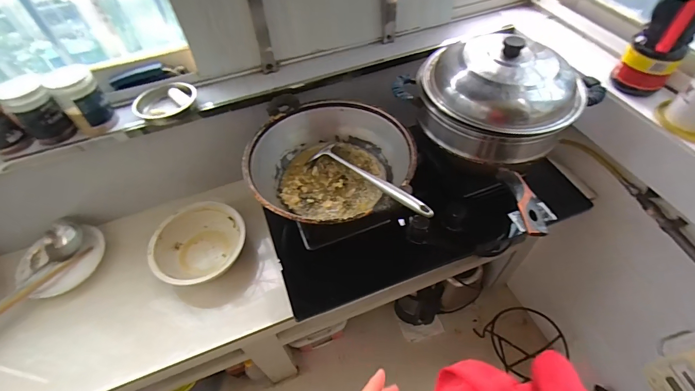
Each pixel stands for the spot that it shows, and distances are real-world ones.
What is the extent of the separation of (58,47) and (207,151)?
0.413 m

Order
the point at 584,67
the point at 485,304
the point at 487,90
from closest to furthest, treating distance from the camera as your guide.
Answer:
the point at 487,90, the point at 584,67, the point at 485,304

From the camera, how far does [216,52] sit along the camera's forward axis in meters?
0.849

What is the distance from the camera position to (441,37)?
1.026 meters

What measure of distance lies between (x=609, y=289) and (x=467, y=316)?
0.504 metres

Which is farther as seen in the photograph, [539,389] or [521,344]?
[521,344]

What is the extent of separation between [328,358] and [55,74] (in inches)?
47.38

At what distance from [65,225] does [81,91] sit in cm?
37.6

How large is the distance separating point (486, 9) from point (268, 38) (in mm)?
628

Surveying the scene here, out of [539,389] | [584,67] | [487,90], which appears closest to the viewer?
[539,389]

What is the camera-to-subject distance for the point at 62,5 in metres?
0.839

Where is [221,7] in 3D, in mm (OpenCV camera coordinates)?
(-274, -408, 786)

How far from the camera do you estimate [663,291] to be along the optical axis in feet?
3.122

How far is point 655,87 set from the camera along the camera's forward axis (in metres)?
0.769

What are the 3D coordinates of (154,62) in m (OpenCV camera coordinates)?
(-0.452, -0.312, 0.845)

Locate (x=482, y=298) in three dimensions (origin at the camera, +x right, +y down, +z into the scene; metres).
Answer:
(0.562, 0.428, 1.504)

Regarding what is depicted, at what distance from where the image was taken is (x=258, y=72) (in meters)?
0.903

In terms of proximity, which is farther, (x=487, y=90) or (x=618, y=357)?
(x=618, y=357)

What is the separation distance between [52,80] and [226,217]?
1.479ft

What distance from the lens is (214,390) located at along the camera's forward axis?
4.187 ft

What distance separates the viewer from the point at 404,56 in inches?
40.58

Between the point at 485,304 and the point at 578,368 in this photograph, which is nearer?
the point at 578,368

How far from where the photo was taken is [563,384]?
346 millimetres
